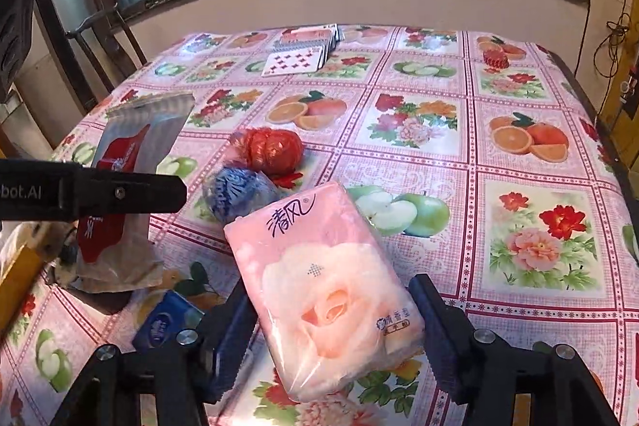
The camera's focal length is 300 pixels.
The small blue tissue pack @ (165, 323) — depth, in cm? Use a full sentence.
Relative to the camera, the small blue tissue pack @ (165, 323) sits at a depth of 15.5 centimeters.
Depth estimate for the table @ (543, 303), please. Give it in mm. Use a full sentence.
Measured from the camera, the table @ (543, 303) is 146 millimeters away.
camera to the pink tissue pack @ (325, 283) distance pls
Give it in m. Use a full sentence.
The distance from the camera to the pink tissue pack @ (325, 283) is 0.101 meters.
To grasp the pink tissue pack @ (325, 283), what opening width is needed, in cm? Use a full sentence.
A gripper closing on the pink tissue pack @ (325, 283) needs an opening of about 5.1 centimeters.
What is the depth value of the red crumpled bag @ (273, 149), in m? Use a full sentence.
The depth of the red crumpled bag @ (273, 149) is 0.244 meters.
